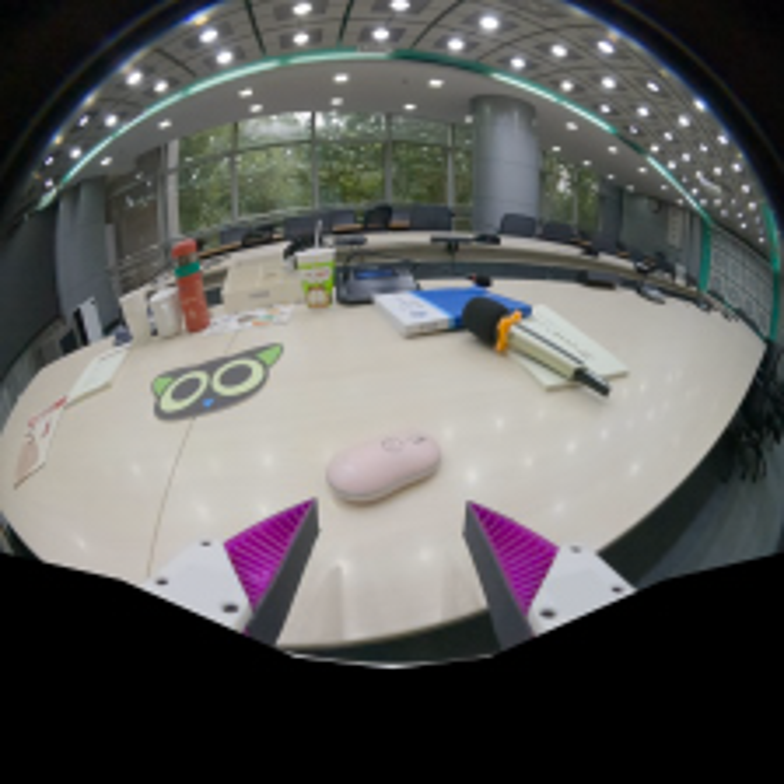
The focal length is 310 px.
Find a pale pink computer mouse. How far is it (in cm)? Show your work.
Position in the image: (383, 467)
Endpoints: (334, 486), (435, 445)
Size in the image = sqrt((435 - 334)^2 + (486 - 445)^2) = 109 px
True size ≈ 9.7 cm
Distance from the camera = focal length * true size / size in the image = 310 * 9.7 / 109 = 27.6 cm
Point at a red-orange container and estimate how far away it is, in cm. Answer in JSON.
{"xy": [190, 271], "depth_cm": 54.1}
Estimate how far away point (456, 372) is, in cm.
42.8
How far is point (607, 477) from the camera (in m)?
0.250
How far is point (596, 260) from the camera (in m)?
2.030
